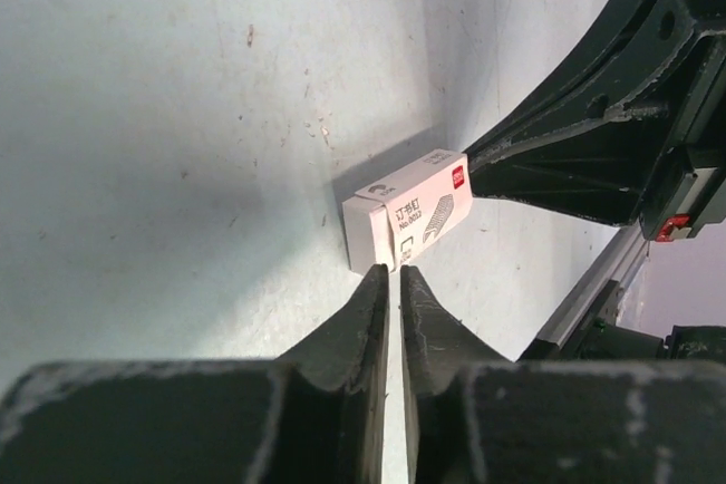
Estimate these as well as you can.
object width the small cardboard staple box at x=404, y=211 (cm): 3
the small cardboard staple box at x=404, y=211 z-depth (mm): 172
